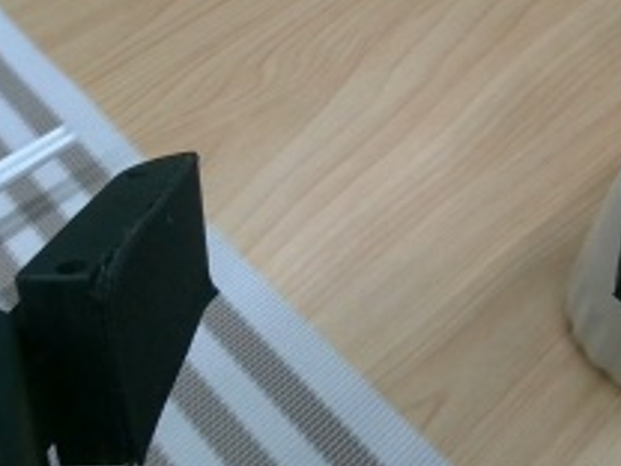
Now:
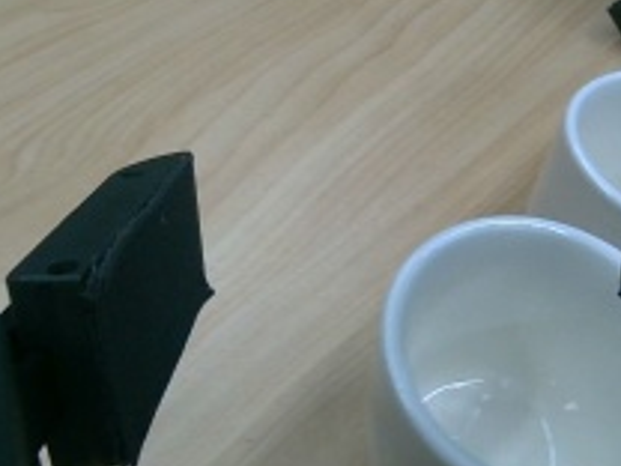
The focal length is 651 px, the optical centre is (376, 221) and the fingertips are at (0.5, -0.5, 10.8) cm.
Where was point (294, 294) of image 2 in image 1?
[497, 186]
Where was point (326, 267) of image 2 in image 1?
[523, 166]
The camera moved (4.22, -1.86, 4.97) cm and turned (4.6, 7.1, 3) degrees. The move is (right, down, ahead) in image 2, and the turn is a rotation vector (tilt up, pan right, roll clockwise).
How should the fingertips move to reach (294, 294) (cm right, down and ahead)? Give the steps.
Same point in image 1: (497, 186)
Lens distortion: small
With the camera's turn undone = (497, 186) rotated by (-4.6, -7.1, -3) degrees = (414, 234)
Disparity in x = 414 − 294 = 120 px
Pixels from centre = 414 − 376 = 38 px
Depth = (focal length × move right − pixels from centre × move ahead) / disparity = (651 × 4.22 − 38 × 4.97) / 120 = (2747.22 − 188.86) / 120 = 2558.36 / 120 = 21.3 cm
Right of the camera = (x − centre x) × depth / focal length = (294 − 376) × 21.3 / 651 = -2.7 cm
Down from the camera = (y − centre y) × depth / focal length = (294 − 221) × 21.3 / 651 = 2.4 cm
Offset = (right, down, depth) − fingertips = (-2.7, 2.4, 21.3) − (0.5, -0.5, 10.8) = (-3.2, 2.9, 10.5) cm
Is that point where the fingertips would close? no
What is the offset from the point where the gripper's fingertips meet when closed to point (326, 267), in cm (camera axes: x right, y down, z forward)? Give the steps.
Same point in image 1: (523, 166)
Lens distortion: small
With the camera's turn undone = (523, 166) rotated by (-4.6, -7.1, -3) degrees = (438, 214)
Disparity in x = 438 − 326 = 112 px
Pixels from centre = 438 − 376 = 62 px
Depth = (focal length × move right − pixels from centre × move ahead) / disparity = (651 × 4.22 − 62 × 4.97) / 112 = (2747.22 − 308.14) / 112 = 2439.08 / 112 = 21.8 cm
Right of the camera = (x − centre x) × depth / focal length = (326 − 376) × 21.8 / 651 = -1.7 cm
Down from the camera = (y − centre y) × depth / focal length = (267 − 221) × 21.8 / 651 = 1.5 cm
Offset = (right, down, depth) − fingertips = (-1.7, 1.5, 21.8) − (0.5, -0.5, 10.8) = (-2.2, 2.0, 11.0) cm
Is that point where the fingertips would close? no
